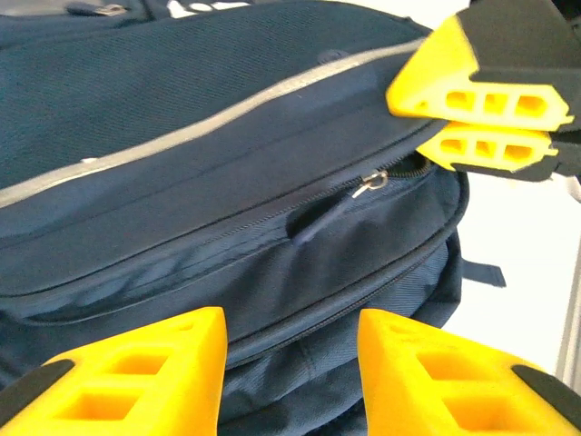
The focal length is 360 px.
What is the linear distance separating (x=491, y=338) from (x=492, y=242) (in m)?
0.116

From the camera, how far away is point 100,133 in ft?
0.541

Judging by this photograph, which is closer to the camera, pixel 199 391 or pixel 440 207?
pixel 199 391

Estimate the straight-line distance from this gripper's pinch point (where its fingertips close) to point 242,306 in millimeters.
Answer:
65

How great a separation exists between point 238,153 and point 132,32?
0.361 feet

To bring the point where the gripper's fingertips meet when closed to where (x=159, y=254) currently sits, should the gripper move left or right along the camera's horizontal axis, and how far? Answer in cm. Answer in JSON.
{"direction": "left", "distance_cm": 5.0}

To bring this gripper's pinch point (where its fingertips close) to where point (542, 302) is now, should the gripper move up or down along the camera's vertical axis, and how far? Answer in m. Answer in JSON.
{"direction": "down", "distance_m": 0.061}

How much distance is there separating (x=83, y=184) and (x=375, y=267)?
13.2 cm

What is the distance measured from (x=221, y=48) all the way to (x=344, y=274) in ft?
0.443

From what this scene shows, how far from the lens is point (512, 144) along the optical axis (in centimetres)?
14.5

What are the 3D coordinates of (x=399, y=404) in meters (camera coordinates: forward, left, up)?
(0.062, -0.019, -0.033)

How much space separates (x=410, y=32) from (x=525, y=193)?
1.244 feet

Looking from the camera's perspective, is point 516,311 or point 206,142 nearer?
point 206,142

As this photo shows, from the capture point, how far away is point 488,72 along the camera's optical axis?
0.120 metres

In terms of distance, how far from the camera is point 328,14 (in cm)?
20.5

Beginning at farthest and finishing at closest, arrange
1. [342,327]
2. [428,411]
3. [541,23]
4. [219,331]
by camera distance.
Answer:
[342,327]
[541,23]
[219,331]
[428,411]

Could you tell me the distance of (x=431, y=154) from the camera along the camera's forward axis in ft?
0.524

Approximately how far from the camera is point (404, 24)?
0.659 ft

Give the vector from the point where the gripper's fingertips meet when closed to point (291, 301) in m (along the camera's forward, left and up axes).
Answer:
(0.063, 0.000, -0.008)

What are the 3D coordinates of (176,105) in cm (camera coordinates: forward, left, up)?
(17.2, 5.5, 5.4)

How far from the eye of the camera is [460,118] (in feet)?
0.453

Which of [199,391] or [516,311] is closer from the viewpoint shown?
[199,391]

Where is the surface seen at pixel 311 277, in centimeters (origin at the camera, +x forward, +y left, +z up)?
(16.4, -1.0, -2.8)

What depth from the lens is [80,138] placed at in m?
0.164

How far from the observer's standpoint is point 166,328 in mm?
78

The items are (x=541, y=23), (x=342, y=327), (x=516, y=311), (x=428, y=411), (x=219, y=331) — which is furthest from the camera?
(x=516, y=311)

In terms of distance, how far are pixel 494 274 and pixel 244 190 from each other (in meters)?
0.334
